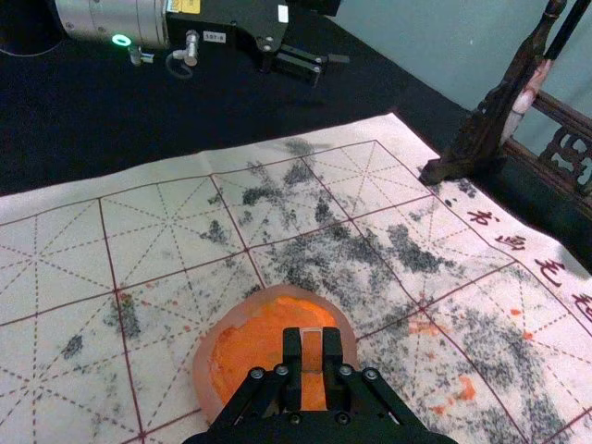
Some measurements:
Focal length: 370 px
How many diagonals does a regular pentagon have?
Five diagonals
Guess how far the ink dish @ [204, 366] is from the lens. Roughly is fine. Don't use digits.
Two hundred ten millimetres
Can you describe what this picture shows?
A robot gripper holds a small orange-brown piece above a dish of orange pigment on a white gridded mat smudged with black and orange, while a second robot arm reaches in from the top and a carved wooden stand stands at the right.
How far is the point @ [312, 356] from where the picture was taken? Roughly is fine. Don't use digits.
One hundred fifty-seven millimetres
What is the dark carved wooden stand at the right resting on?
Its foot rests on the edge of the stained white mat with the printed grid.
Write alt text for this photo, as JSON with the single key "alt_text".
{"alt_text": "A black gripper over a round dish of orange pigment on an ink-stained, gridded calligraphy mat, with another robot arm at the top left and a dark carved wooden stand at the right."}
